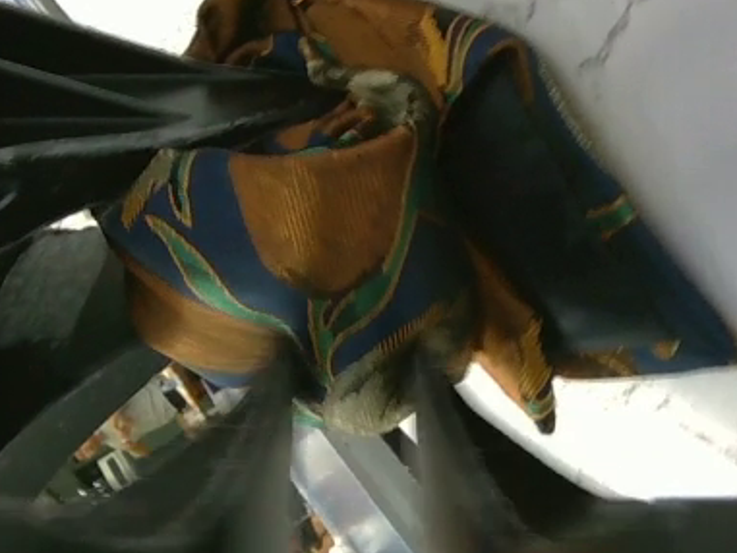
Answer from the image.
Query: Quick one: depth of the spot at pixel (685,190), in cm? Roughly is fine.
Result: 10
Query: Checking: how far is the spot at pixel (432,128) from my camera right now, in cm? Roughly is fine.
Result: 13
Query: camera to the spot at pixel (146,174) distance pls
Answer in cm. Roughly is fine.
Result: 14
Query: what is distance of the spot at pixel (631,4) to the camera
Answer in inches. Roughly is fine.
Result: 4
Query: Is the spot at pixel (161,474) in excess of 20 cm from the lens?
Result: No
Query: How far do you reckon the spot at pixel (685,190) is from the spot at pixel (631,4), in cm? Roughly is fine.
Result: 3
